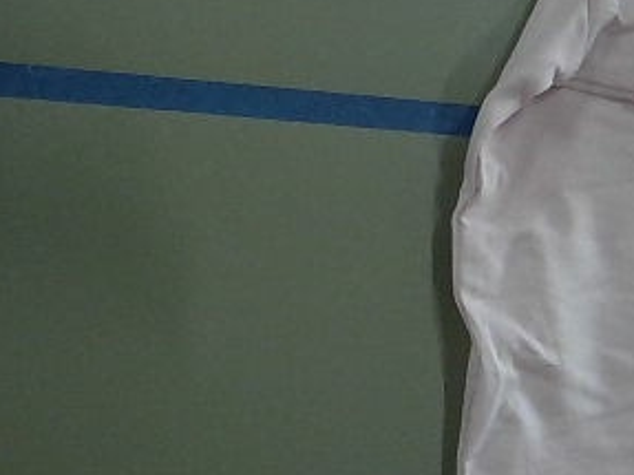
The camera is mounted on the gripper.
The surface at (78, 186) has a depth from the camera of 11 in.
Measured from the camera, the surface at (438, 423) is 12 in away.
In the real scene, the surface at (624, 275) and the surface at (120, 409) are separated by 6 in, point to point.
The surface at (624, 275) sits 12 in from the camera.
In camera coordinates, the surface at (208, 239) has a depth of 12 in.
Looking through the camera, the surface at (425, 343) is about 12 in away.
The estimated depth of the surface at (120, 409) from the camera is 11 in.
